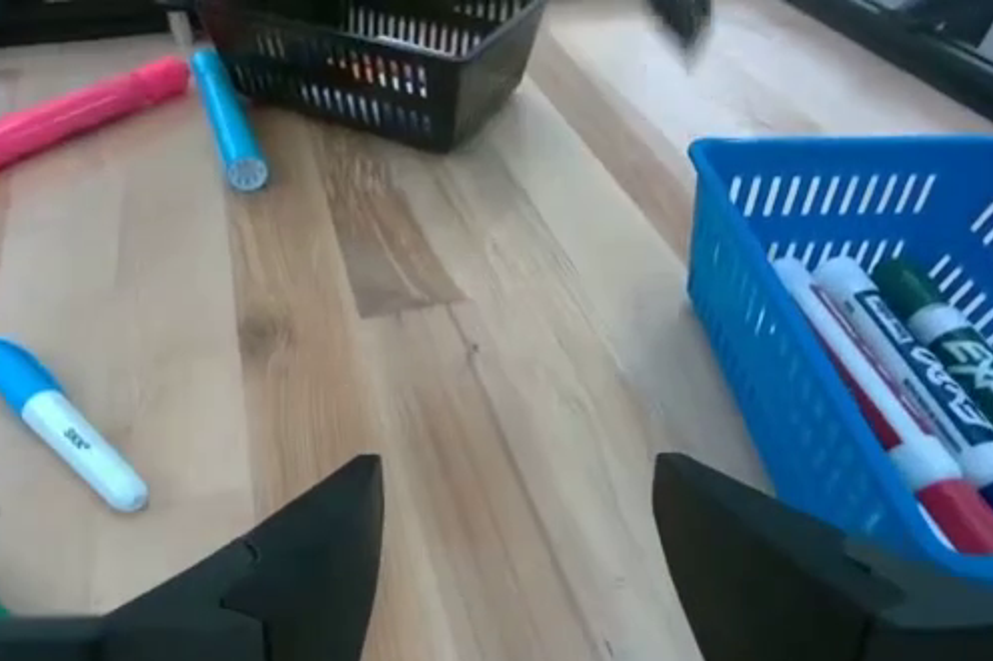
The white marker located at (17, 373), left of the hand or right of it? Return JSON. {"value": "left"}
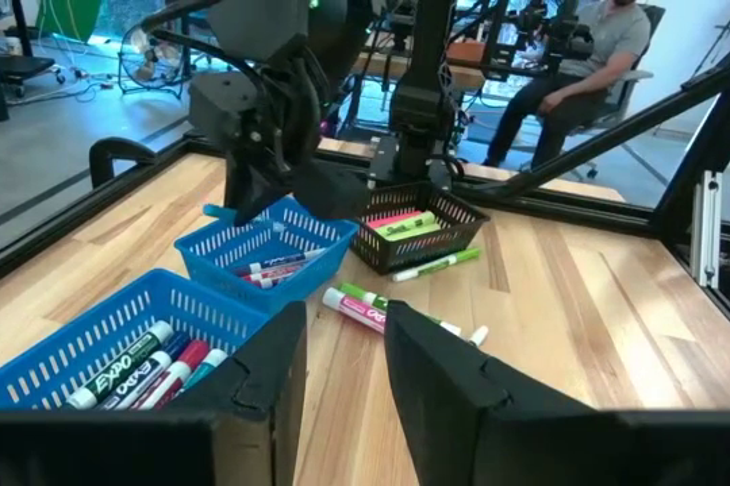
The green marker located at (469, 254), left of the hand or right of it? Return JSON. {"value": "right"}
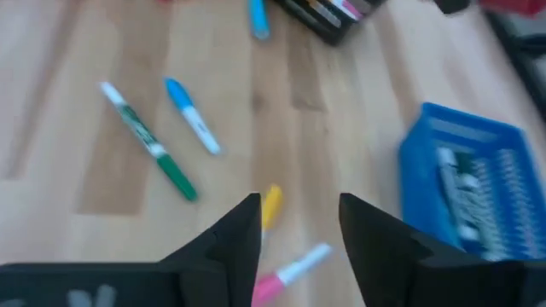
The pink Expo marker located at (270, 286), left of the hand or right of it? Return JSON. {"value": "left"}
